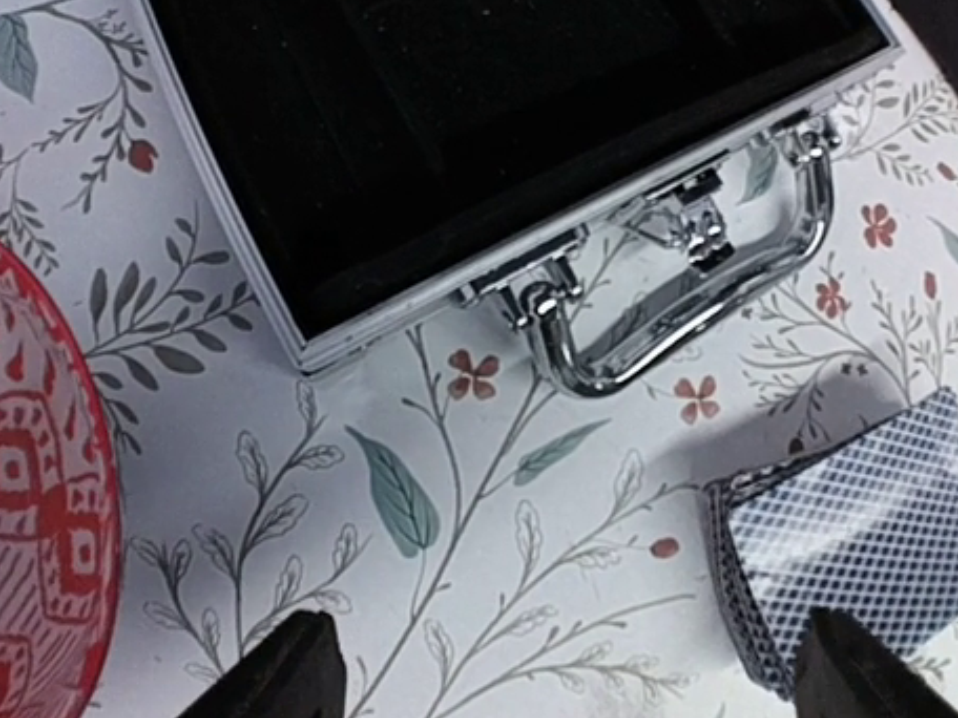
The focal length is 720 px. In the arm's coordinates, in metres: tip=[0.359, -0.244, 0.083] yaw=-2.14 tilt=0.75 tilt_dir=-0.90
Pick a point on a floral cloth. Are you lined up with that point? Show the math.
Floral cloth: pixel (496, 530)
Going straight down, the gripper lands at: (479, 575)
Gap right in the image ≈ 0.005 m
Gap up in the image ≈ 0.011 m
Image right, in the arm's axes = (cos(yaw), sin(yaw)) = (cos(-2.14), sin(-2.14)) = (-0.539, -0.842)
Image up, in the arm's axes = (-sin(yaw), cos(yaw)) = (0.842, -0.539)
Move = gap right × image right + gap up × image up = 0.005 × (-0.539, -0.842) + 0.011 × (0.842, -0.539) = (0.007, -0.010) m
Target = tip + move = (0.359, -0.244) + (0.007, -0.010) = (0.366, -0.254) m
Distance to move = √(0.007² + (-0.010)²) = 0.012 m
Lined up (within 0.02 m)? 0.012 < 0.02, so yes
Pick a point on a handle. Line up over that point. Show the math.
Handle: pixel (725, 288)
Going straight down, the gripper lands at: (479, 575)
Gap right in the image ≈ 0.067 m
Gap up in the image ≈ 0.076 m
Image right, in the arm's axes = (cos(yaw), sin(yaw)) = (cos(-2.14), sin(-2.14)) = (-0.539, -0.842)
Image up, in the arm's axes = (-sin(yaw), cos(yaw)) = (0.842, -0.539)
Move = gap right × image right + gap up × image up = 0.067 × (-0.539, -0.842) + 0.076 × (0.842, -0.539) = (0.028, -0.097) m
Target = tip + move = (0.359, -0.244) + (0.028, -0.097) = (0.387, -0.341) m
Distance to move = √(0.028² + (-0.097)²) = 0.101 m
Lined up to begin with (within 0.02 m)? 0.101 ≥ 0.02, so no
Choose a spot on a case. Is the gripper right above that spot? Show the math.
Case: pixel (412, 131)
Going straight down, the gripper lands at: (479, 575)
Gap right in the image ≈ -0.022 m
Gap up in the image ≈ 0.106 m
Image right, in the arm's axes = (cos(yaw), sin(yaw)) = (cos(-2.14), sin(-2.14)) = (-0.539, -0.842)
Image up, in the arm's axes = (-sin(yaw), cos(yaw)) = (0.842, -0.539)
Move = gap right × image right + gap up × image up = -0.022 × (-0.539, -0.842) + 0.106 × (0.842, -0.539) = (0.101, -0.039) m
Target = tip + move = (0.359, -0.244) + (0.101, -0.039) = (0.460, -0.283) m
Distance to move = √(0.101² + (-0.039)²) = 0.108 m
Lined up (within 0.02 m)? 0.108 ≥ 0.02, so no
